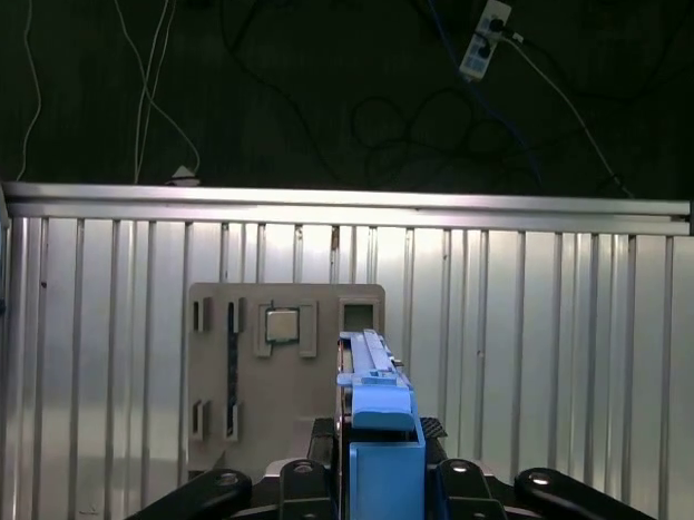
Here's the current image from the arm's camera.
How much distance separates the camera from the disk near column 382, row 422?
12.8 cm

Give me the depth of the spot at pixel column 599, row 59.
131.6 cm

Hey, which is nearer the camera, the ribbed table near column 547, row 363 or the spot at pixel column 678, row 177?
the ribbed table near column 547, row 363

